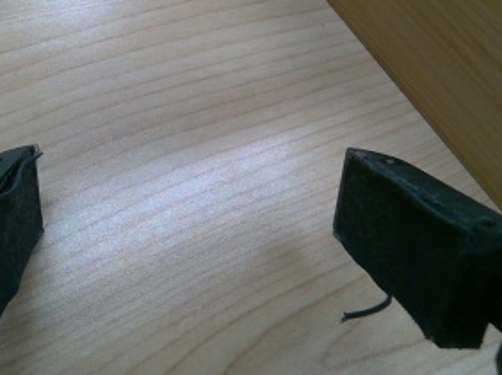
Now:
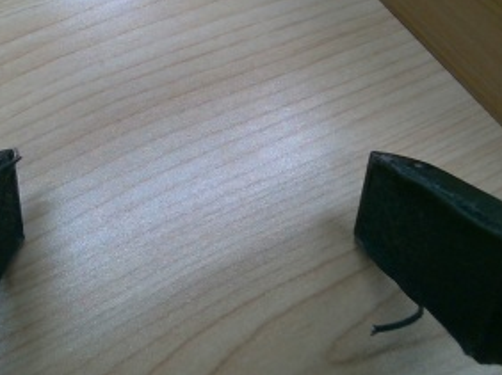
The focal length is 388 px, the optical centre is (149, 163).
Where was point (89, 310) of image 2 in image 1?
[105, 314]
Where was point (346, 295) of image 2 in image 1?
[337, 305]
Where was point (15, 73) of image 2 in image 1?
[29, 79]
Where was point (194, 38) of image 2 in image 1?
[202, 61]
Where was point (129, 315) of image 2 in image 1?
[143, 320]
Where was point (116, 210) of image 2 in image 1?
[130, 219]
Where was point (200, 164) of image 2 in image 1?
[208, 180]
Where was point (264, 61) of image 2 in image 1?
[264, 88]
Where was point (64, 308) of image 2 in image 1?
[81, 312]
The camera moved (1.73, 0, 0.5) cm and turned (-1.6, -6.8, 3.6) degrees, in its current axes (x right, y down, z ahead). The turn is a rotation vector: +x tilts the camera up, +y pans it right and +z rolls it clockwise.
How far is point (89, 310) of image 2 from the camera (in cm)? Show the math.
Same point in image 1: (105, 314)
Lens distortion: small
With the camera's turn undone = (105, 314) rotated by (1.6, 6.8, -3.6) degrees = (160, 302)
Parallax in x = 160 - 89 = 71 px
Pixels from centre = 160 - 149 = 11 px
Depth = (focal length * move right - pixels from centre * move ahead) / parallax = (388 * 1.73 - 11 * 0.5) / 71 = (671.24 - 5.5) / 71 = 665.74 / 71 = 9.4 cm
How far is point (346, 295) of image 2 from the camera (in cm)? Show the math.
Same point in image 1: (337, 305)
Lens distortion: small
With the camera's turn undone = (337, 305) rotated by (1.6, 6.8, -3.6) degrees = (404, 288)
Parallax in x = 404 - 346 = 58 px
Pixels from centre = 404 - 149 = 255 px
Depth = (focal length * move right - pixels from centre * move ahead) / parallax = (388 * 1.73 - 255 * 0.5) / 58 = (671.24 - 127.5) / 58 = 543.74 / 58 = 9.4 cm
